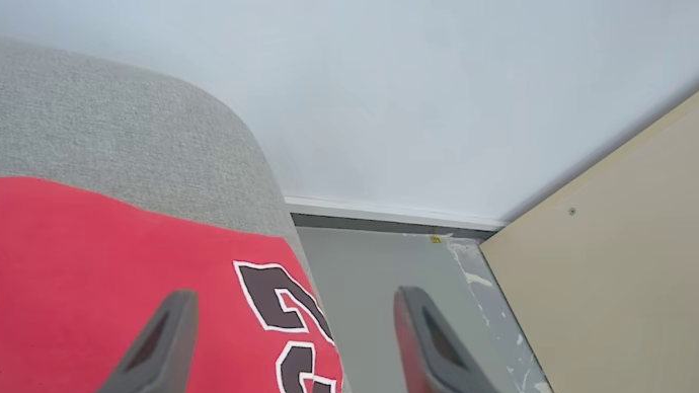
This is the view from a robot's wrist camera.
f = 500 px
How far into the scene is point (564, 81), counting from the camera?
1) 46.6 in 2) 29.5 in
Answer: 2
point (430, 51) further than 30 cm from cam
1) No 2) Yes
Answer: 2
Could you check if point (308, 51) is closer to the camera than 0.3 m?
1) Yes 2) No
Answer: 2
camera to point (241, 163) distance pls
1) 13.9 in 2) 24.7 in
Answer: 1
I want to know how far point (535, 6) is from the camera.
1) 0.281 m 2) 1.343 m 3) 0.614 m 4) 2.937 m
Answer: 3
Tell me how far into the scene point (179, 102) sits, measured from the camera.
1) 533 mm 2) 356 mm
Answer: 2
